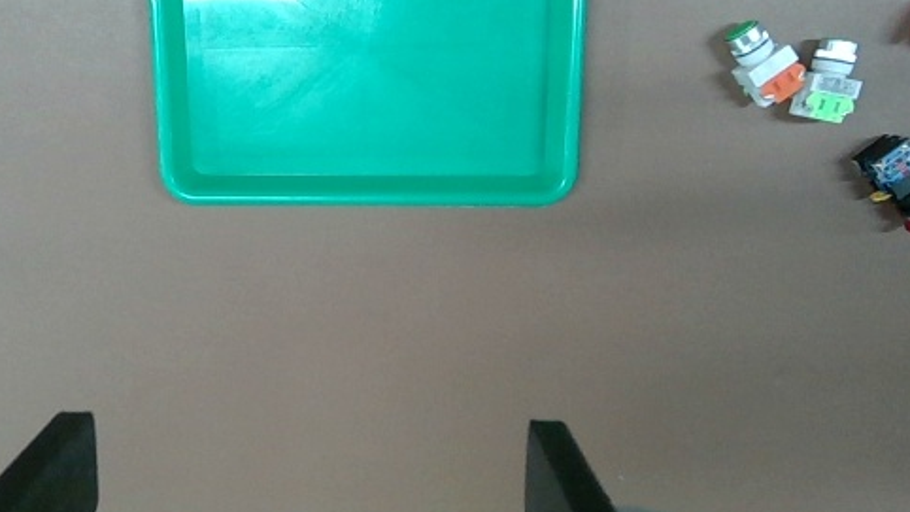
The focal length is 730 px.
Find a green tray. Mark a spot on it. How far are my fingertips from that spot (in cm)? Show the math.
Where the fingertips would meet: at (313, 462), depth: about 16.4 cm
Green tray: at (367, 40), depth: about 59.2 cm
Ahead = object depth - fingertip depth = 59.2 - 16.4 = 42.8 cm
Right of the fingertips: about 1.7 cm
Down from the fingertips: about -18.0 cm
Total distance = sqrt(ahead^2 + right^2 + down^2) = sqrt(42.8^2 + 1.7^2 + (-18.0)^2) = 46.5 cm
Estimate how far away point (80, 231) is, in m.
0.638
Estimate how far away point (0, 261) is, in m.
0.648
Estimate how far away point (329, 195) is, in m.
0.601
